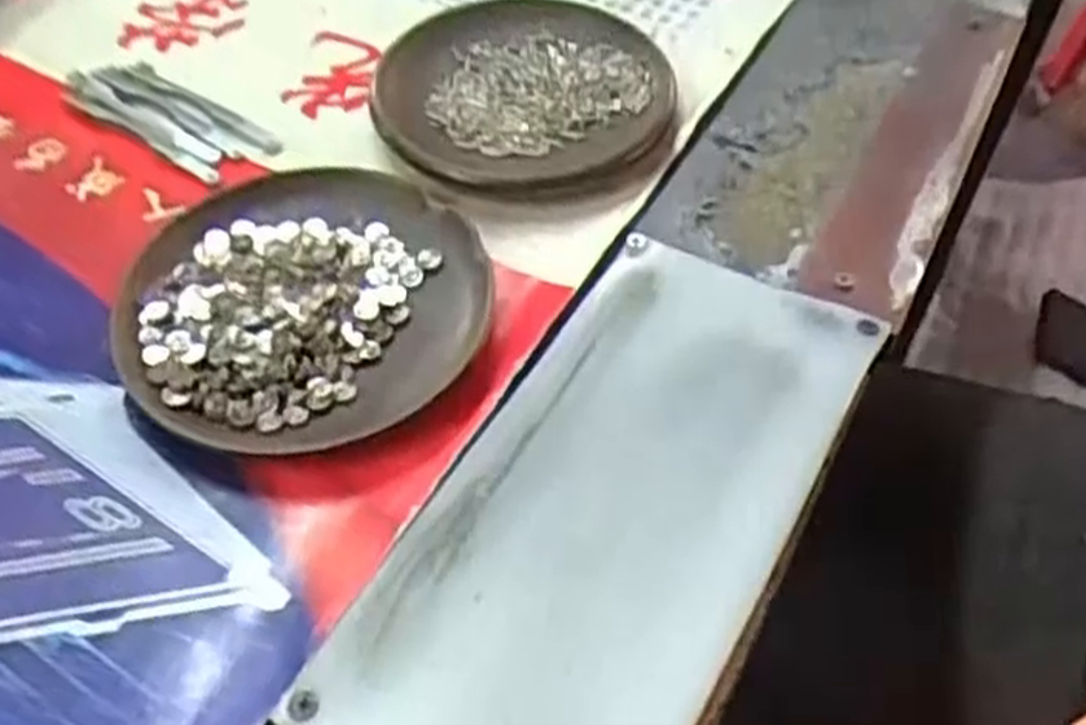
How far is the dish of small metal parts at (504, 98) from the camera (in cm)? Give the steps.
Edge pixels: (369, 98), (677, 98)
True size ≈ 12.1 cm
Apparent size = 677 - 369 = 308 px
Focal length ≈ 1060 px
Depth = focal length · true size / apparent size = 1060 · 12.1 / 308 = 41.6 cm
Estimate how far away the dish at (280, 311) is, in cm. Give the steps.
Edge pixels: (112, 307), (494, 307)
True size ≈ 12.5 cm
Apparent size = 494 - 112 = 382 px
Depth = focal length · true size / apparent size = 1060 · 12.5 / 382 = 34.7 cm
